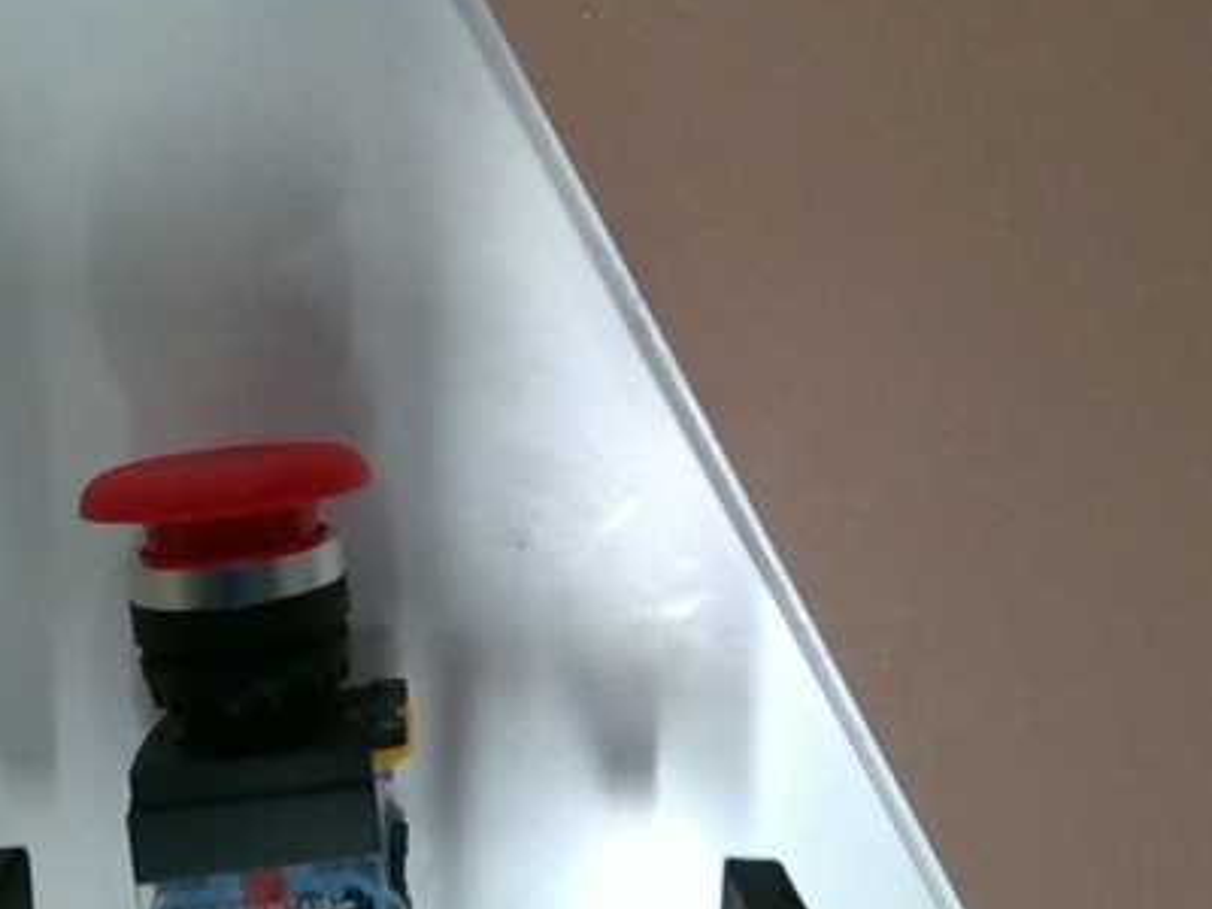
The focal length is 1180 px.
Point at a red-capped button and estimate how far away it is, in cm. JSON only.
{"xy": [219, 507], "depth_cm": 15.2}
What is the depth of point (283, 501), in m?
0.154
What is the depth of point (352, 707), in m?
0.167
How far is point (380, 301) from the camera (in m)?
0.179
